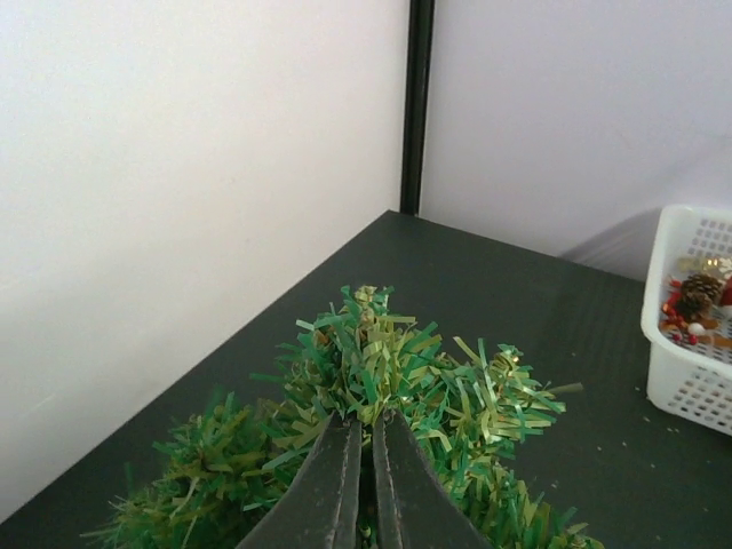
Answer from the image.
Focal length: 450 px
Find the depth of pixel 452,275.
65.3 cm.
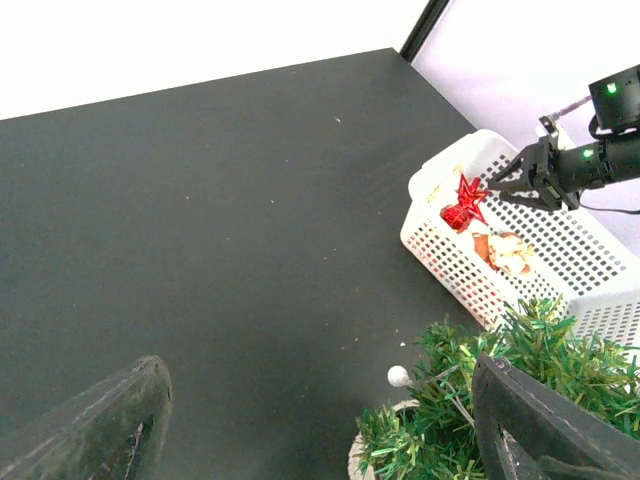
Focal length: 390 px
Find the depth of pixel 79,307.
36.9 cm.
